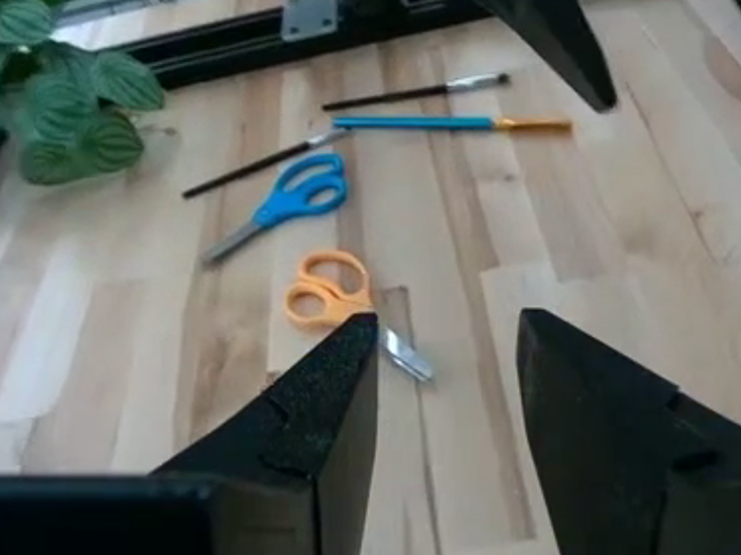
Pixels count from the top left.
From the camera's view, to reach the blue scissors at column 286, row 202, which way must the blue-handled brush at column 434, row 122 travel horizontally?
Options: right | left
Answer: left
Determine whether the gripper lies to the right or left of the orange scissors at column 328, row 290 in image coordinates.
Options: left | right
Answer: right
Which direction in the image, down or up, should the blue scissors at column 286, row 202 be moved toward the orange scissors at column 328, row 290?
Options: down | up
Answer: down
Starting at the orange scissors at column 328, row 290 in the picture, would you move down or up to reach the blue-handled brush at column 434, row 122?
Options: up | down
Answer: up
